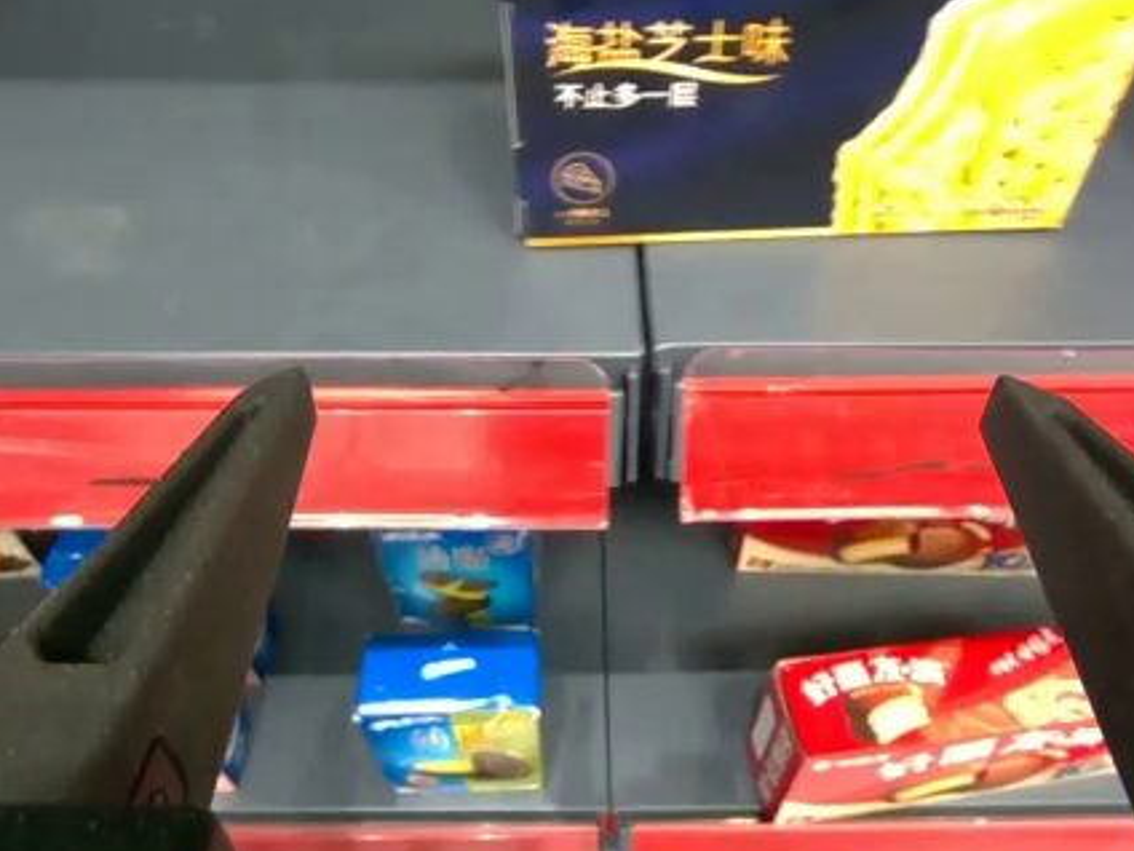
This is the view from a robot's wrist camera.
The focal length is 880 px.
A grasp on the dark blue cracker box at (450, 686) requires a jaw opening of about nine centimetres.
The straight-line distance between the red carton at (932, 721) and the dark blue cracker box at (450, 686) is twenty-six centimetres.
